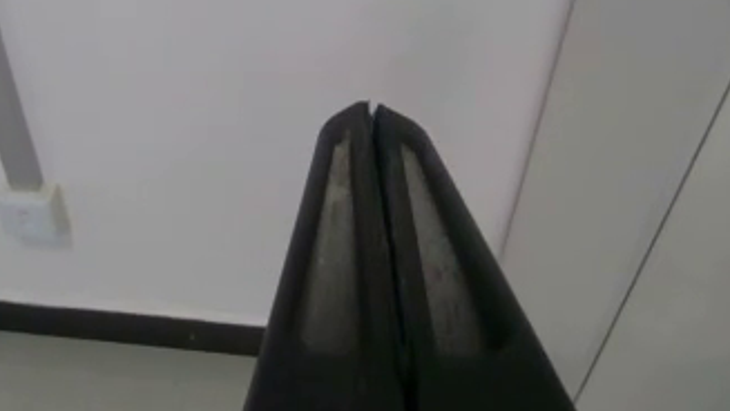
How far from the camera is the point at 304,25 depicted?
60.2 cm

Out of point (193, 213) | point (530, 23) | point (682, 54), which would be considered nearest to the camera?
point (682, 54)

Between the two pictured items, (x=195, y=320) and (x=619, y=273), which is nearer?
(x=619, y=273)

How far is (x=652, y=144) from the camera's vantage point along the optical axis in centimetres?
40.6

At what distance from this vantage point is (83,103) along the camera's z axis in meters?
0.653

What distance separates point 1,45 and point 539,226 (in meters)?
0.493

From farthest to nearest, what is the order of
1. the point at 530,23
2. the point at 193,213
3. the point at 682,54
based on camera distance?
1. the point at 193,213
2. the point at 530,23
3. the point at 682,54

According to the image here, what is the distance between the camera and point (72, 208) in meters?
0.740

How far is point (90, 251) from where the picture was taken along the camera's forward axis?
2.577 ft

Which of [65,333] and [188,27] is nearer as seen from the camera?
[188,27]

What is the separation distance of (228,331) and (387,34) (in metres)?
0.426

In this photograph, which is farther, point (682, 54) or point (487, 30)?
point (487, 30)

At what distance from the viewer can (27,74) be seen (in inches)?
24.98

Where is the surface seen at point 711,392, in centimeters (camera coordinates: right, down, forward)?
(23.6, 12.7, 52.7)

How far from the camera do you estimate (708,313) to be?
0.462 metres

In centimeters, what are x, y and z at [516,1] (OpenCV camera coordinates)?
(11.9, -16.4, 58.3)

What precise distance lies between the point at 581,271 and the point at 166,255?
1.478ft

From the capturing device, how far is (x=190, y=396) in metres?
0.852

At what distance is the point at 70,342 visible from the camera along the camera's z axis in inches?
34.38

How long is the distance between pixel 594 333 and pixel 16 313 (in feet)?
2.187

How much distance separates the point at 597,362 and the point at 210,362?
51.3 centimetres

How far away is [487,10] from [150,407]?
0.578 m

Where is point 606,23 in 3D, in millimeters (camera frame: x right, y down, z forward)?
(158, -121, 488)
